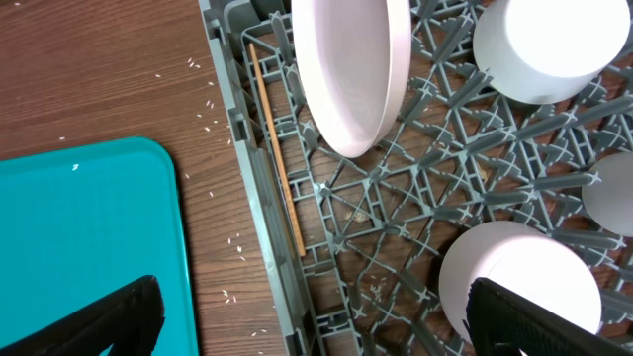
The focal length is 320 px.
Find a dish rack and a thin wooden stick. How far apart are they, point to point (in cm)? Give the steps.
Dish rack: at (482, 158), depth: about 33.1 cm
Thin wooden stick: at (251, 47), depth: about 36.0 cm
Difference across the image: about 27.5 cm
Depth difference = 36.0 - 33.1 = 2.9 cm
Straight-line distance = sqrt(difference across the image^2 + depth difference^2) = sqrt(27.5^2 + 2.9^2) = 27.7 cm
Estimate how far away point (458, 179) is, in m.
0.326
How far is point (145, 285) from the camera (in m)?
0.087
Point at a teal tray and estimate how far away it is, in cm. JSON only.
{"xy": [91, 225], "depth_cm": 37.3}
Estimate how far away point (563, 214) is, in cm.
31.6
